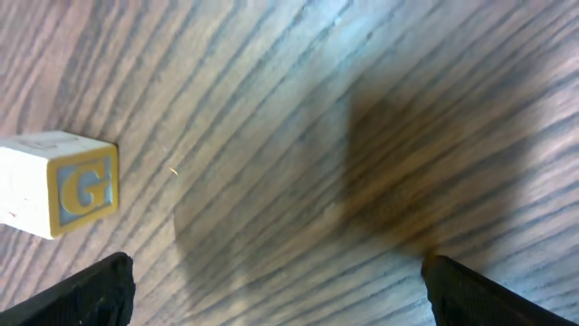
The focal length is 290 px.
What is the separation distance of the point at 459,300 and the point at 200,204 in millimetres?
92

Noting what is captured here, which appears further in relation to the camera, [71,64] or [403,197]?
[71,64]

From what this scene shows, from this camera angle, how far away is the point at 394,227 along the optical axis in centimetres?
9.8

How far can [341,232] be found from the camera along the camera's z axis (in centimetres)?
10.3

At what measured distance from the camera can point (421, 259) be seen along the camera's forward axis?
3.86 inches

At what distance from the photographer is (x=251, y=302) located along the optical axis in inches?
4.78

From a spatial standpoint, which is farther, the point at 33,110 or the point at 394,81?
the point at 33,110

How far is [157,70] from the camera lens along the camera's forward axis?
10.7cm

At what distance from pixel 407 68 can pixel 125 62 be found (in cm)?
10.0

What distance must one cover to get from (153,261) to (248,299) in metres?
0.046

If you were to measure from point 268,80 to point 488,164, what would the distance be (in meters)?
0.072

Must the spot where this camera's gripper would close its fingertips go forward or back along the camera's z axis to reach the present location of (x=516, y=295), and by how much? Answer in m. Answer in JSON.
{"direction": "back", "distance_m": 0.028}

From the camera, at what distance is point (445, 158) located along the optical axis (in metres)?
0.089

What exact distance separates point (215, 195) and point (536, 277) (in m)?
0.109

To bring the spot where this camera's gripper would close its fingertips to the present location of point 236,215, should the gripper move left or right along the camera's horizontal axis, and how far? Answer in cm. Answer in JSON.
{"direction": "left", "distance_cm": 1.9}

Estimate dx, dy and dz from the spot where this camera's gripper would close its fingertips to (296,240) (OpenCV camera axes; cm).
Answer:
(0.4, -0.6, 1.4)

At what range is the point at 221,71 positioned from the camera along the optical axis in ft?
0.332

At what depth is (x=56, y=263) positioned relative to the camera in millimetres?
149

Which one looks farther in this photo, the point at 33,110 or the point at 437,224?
the point at 33,110

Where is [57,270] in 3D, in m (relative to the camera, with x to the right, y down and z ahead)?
(-0.118, 0.056, 0.150)

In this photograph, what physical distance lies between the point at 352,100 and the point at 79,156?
0.321 ft

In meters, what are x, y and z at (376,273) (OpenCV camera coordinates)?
(0.032, 0.040, 0.104)

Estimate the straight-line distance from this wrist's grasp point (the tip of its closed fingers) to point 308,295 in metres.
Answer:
0.026

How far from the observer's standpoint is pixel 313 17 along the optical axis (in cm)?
8.9

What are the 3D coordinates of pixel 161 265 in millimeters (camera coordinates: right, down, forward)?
(-56, 46, 130)
